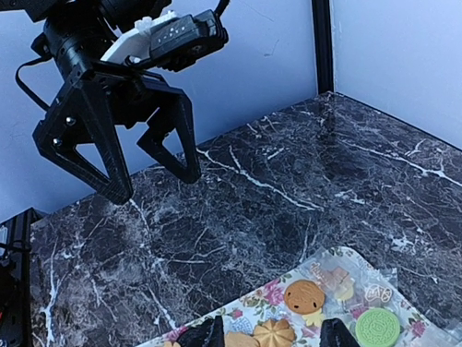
What's the straight-line gap from fingertip to the tan cookie @ 303,296 in meters?
0.228

How much space is there between your fingertips and the floral tray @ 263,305 in meters?
0.237

if the hand moves 0.07 m straight ahead, does it still fall short of the green round cookie @ 377,324
Yes

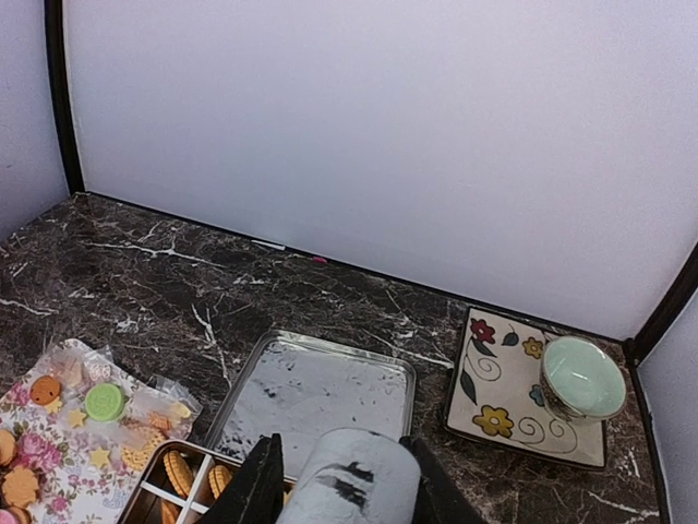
What's the straight-line gap from fingertip to the small green bowl @ 582,382 in meters?
0.417

How much space is there between your fingertips and the floral tray @ 495,399 in meters?
0.361

